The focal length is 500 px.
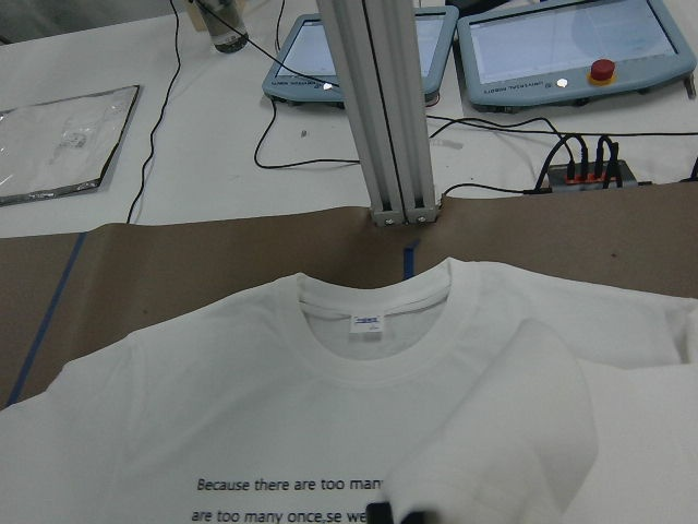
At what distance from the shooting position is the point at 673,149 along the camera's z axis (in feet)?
2.059

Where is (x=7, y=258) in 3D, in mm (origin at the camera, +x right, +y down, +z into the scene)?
(-424, -3, 621)

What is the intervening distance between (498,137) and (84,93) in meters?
0.809

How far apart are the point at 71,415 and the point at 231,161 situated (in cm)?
44.8

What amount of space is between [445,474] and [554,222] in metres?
0.347

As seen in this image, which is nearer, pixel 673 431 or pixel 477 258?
pixel 673 431

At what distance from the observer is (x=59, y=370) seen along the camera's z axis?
511 millimetres

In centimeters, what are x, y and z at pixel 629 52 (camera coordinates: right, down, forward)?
(38.7, -28.7, 69.6)

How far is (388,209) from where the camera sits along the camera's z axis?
0.504 m

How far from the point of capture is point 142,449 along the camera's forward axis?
44.4 centimetres

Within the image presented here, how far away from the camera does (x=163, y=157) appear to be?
838 millimetres

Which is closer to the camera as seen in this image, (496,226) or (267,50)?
(496,226)

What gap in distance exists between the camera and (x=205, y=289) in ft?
1.741

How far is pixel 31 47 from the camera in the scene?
3.804 ft

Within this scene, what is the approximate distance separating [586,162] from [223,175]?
1.677ft

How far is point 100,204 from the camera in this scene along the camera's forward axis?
80.5cm

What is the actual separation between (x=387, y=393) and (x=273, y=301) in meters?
0.150

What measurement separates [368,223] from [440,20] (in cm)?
48.2

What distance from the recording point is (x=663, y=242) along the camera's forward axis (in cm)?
45.1

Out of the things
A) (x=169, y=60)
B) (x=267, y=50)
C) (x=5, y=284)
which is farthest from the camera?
(x=169, y=60)

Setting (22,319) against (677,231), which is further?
(22,319)

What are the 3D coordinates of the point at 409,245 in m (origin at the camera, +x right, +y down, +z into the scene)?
(0.059, -0.015, 0.506)

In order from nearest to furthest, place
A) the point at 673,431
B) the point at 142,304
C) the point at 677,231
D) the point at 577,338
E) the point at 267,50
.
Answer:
the point at 673,431, the point at 577,338, the point at 677,231, the point at 142,304, the point at 267,50
